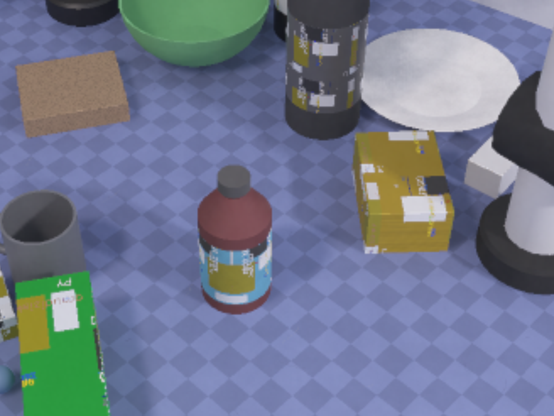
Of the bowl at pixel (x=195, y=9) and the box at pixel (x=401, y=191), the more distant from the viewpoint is the bowl.
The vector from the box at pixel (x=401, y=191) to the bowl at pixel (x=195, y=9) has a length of 44.9 centimeters.
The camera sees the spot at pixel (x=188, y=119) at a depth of 118.7 centimeters.
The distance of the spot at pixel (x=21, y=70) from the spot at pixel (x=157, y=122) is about 18.2 centimeters.
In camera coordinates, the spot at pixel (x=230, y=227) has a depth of 90.8 centimeters.
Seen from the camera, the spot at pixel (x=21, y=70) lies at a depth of 120.4 centimeters.
